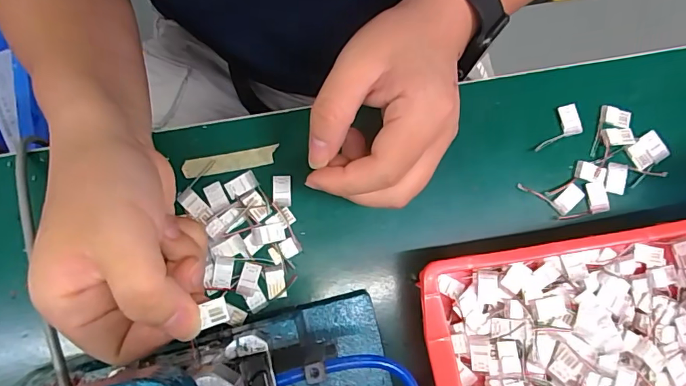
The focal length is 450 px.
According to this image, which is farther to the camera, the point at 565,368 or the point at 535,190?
the point at 535,190

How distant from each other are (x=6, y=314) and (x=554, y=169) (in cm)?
36.9

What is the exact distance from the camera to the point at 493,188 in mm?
296

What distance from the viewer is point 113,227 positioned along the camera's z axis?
0.189m

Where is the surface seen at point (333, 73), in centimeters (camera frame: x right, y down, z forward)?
(-0.5, -6.4, 23.9)

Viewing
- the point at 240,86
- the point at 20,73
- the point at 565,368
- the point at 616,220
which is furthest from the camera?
the point at 20,73

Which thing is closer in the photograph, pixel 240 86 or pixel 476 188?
pixel 476 188

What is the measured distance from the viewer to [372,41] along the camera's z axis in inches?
9.35

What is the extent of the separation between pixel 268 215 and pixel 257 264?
0.032 meters

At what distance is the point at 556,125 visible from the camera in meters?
0.301

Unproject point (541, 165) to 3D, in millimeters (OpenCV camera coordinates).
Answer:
(132, -18, 296)

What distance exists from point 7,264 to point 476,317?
30.3 cm

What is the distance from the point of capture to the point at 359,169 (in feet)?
0.755

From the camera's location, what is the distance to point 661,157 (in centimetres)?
29.4

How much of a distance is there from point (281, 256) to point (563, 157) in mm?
198

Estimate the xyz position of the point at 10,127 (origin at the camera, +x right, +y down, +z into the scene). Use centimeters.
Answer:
(-60.4, -11.9, 80.7)

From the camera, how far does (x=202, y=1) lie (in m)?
0.354

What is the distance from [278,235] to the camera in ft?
0.943

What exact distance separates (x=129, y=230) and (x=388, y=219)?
15.9 centimetres

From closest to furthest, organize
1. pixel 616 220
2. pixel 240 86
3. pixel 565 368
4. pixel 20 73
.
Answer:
pixel 565 368, pixel 616 220, pixel 240 86, pixel 20 73

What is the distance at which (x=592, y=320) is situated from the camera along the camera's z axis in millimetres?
267

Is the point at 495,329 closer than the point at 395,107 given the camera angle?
No
